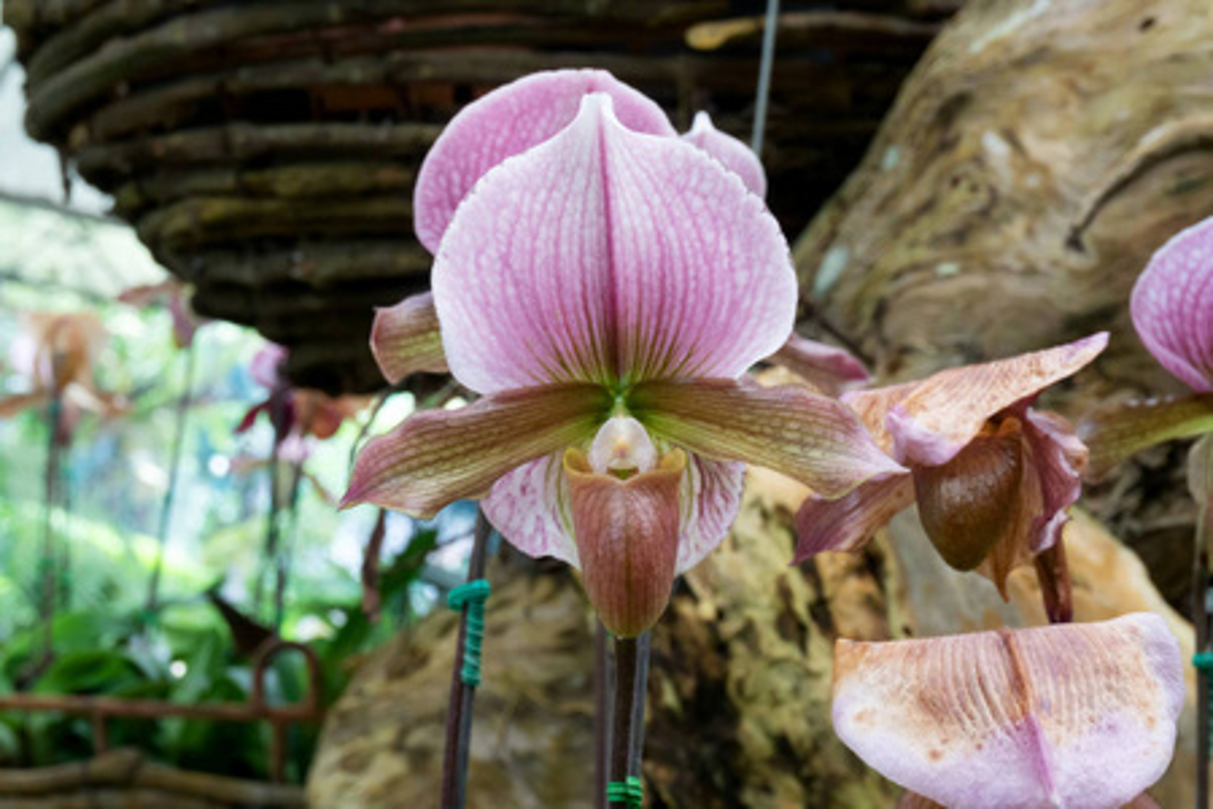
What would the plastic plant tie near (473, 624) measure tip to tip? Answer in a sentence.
I make the plastic plant tie near (473, 624) about 2.5 cm.

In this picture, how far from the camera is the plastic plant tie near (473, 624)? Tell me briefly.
Maybe 43.4 cm.

